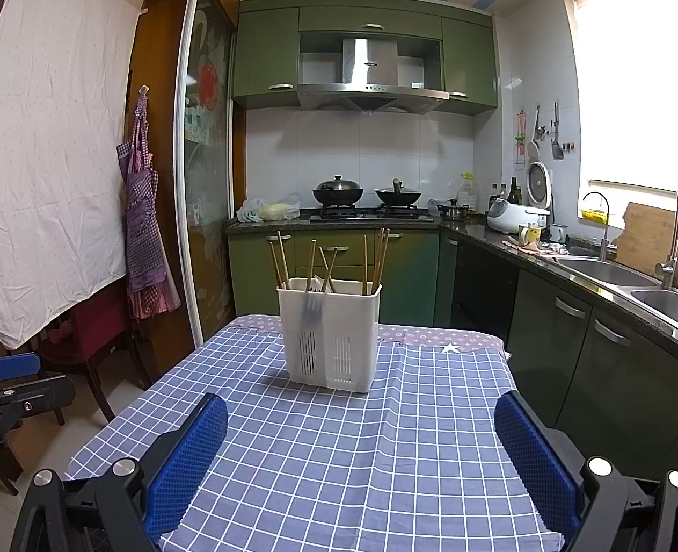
Camera distance of the tabletop @ <360, 479> in cm? Just the number. -> 31.3
How far from the tabletop @ <360, 479> is point <454, 331> in cm? Just the number. -> 43.6
what is distance of point <405, 279> to the camera
Report lengths in cm. Just the number. -> 200.2
What's the z-distance of point <362, 472> from the camera in cm? Just the number. -> 32.3
How far apart are point <362, 472> and point <229, 262> in real space, point to point in cm? Just the number. -> 184.9
Kindly provide the distance between point <405, 279> and point <290, 398>. Report lengths in cm. Just the number. -> 161.7
What distance is point <290, 398> from the camera at in cm? Just the number. -> 46.6
